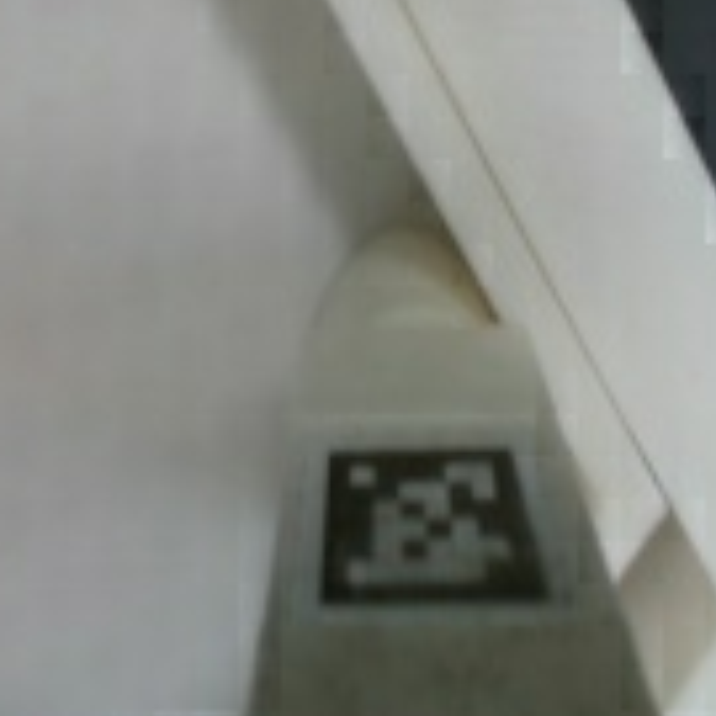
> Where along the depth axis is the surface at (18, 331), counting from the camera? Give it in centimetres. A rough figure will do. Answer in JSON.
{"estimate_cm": 14}
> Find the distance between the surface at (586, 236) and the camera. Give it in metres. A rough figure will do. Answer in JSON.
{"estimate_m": 0.11}
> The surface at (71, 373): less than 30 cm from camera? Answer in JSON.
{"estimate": true}
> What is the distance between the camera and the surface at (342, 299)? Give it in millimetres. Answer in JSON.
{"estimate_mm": 131}
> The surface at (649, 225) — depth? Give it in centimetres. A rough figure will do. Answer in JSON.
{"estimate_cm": 11}
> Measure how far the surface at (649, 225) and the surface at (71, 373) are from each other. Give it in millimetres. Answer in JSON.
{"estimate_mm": 93}
